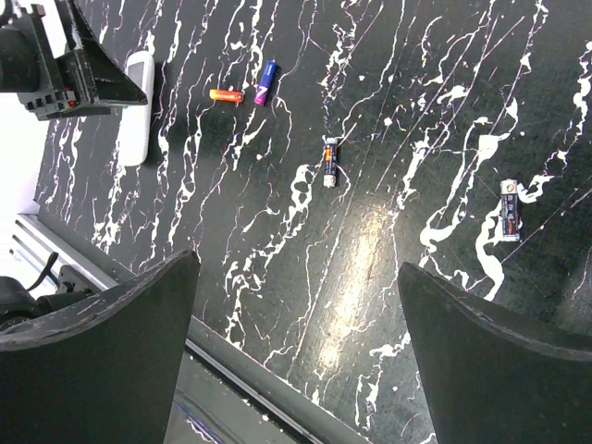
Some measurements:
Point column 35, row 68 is 141mm above the table.
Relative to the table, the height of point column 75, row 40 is 122mm.
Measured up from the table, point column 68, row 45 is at 122mm.
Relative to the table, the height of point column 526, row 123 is 0mm.
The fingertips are 166mm off the table.
